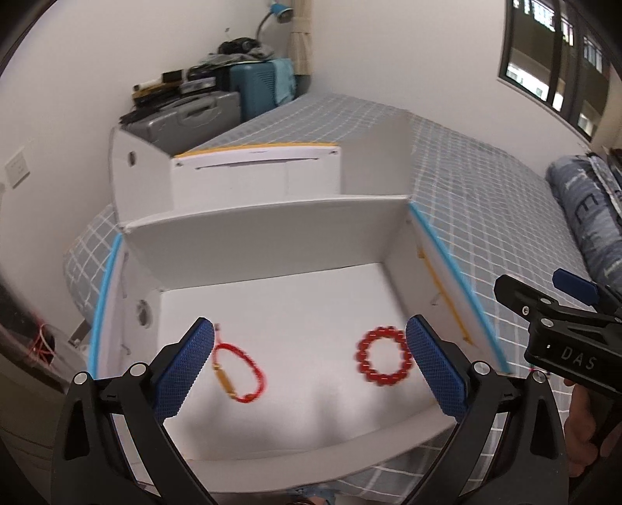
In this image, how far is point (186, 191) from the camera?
15.85 inches

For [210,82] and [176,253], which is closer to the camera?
[176,253]

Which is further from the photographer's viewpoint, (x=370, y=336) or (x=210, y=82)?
(x=210, y=82)

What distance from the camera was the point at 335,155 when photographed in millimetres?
462

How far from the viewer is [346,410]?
213 millimetres

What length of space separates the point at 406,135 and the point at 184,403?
41.1 cm

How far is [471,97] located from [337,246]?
116.0cm

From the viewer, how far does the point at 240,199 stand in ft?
1.421

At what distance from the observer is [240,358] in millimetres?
242

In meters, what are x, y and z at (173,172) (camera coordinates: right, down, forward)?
(-0.262, -0.160, 0.388)

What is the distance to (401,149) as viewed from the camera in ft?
0.896

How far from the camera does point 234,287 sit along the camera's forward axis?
30.3cm

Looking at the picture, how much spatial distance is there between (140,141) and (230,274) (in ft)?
0.764

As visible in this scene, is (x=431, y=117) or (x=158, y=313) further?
(x=431, y=117)

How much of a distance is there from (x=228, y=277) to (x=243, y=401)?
0.512 ft

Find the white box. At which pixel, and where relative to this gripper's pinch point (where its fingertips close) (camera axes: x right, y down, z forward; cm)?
(272,241), offset (-4.1, -5.0, 13.8)

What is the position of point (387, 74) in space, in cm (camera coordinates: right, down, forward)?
(39.0, -90.2, 89.5)

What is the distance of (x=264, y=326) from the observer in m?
0.272

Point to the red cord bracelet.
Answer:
[239,375]
